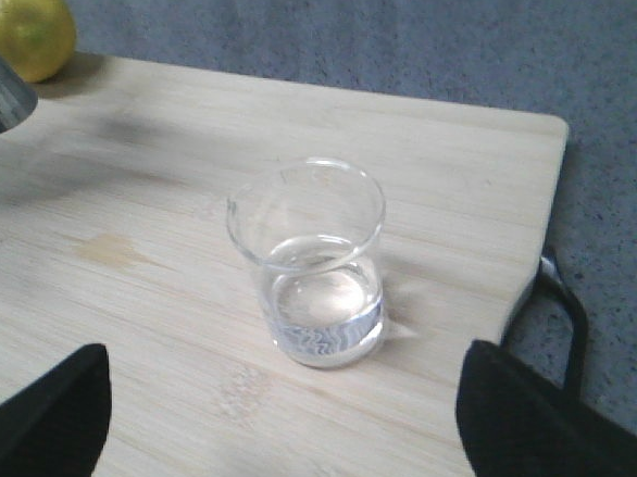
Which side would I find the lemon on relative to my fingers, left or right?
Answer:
It's left for the lemon.
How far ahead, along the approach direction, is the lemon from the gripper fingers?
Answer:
Still 24.6 cm.
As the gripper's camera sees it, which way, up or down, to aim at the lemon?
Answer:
In the picture, up.
